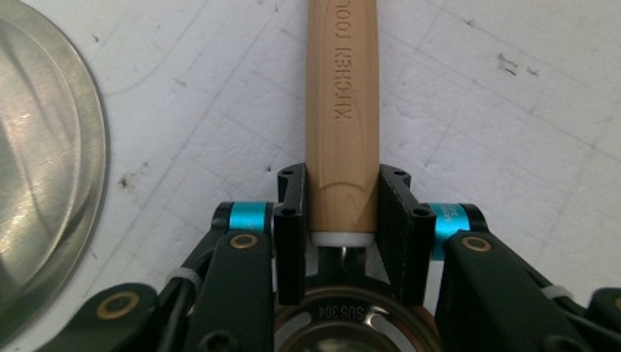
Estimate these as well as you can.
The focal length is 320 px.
camera-to-point (238, 59) distance	4.7 inches.
point (62, 129) camera distance	4.5 inches.
point (114, 244) distance from lens	4.3 inches.
